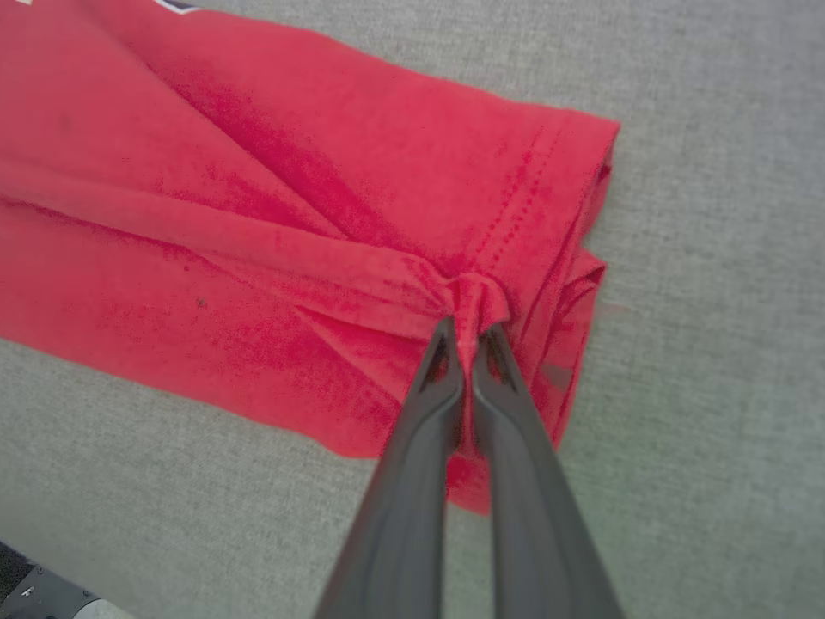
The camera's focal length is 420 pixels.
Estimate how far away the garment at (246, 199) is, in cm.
13.4
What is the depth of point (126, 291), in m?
0.138
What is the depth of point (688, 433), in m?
0.110
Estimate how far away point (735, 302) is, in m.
0.112
